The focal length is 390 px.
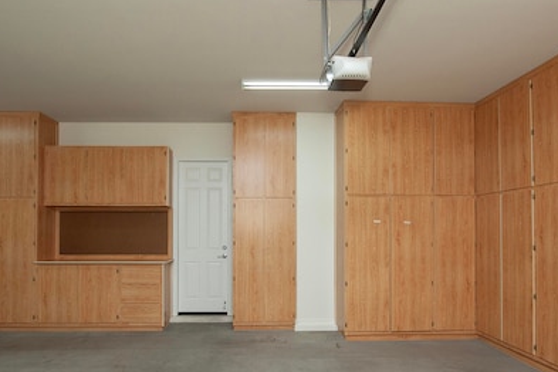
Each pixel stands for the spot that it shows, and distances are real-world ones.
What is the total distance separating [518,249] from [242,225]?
3409 mm

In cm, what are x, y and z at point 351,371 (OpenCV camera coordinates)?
(74, 191, 387)

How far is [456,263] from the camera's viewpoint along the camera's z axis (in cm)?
522

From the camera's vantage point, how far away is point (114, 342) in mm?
4836

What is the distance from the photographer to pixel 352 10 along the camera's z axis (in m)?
3.13

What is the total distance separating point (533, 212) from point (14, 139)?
6.76 m

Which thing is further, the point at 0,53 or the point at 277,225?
the point at 277,225

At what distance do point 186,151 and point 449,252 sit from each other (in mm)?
4200

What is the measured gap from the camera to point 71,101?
5265 mm

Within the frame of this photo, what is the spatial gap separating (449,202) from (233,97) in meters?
3.19

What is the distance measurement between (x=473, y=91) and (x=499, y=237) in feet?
5.99

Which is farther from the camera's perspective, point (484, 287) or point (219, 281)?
point (219, 281)

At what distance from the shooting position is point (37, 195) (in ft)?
18.3

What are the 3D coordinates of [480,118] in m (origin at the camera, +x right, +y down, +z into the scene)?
(2.65, -0.86, 5.32)

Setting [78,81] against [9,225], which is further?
[9,225]

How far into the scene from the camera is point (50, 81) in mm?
4545

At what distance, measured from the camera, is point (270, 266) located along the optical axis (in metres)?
5.49

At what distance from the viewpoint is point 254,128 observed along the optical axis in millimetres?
5729

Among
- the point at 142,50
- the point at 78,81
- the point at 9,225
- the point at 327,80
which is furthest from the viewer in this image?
the point at 9,225

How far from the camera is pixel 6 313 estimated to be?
531 cm

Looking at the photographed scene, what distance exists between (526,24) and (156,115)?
15.2ft

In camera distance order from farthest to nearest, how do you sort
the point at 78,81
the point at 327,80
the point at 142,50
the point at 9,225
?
the point at 9,225, the point at 78,81, the point at 142,50, the point at 327,80

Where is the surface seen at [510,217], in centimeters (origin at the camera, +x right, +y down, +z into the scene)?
(267, 39, 456)
